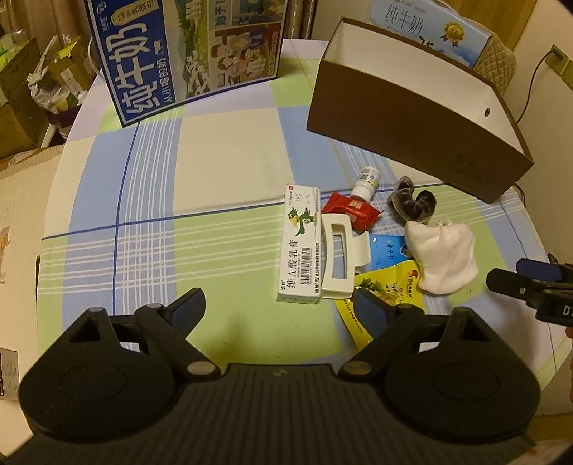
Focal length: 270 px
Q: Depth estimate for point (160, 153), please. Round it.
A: It's about 13 in away.
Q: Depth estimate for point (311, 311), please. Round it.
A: It's about 10 in away.
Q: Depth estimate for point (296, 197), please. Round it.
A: It's about 11 in away.
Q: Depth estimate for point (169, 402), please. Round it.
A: It's about 2 in away.
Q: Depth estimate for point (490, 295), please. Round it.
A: It's about 11 in away.
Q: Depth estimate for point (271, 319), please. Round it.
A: It's about 10 in away.
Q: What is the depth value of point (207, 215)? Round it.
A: Point (207, 215) sits about 11 in away.
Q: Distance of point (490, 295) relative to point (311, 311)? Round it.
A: The distance is about 10 in.
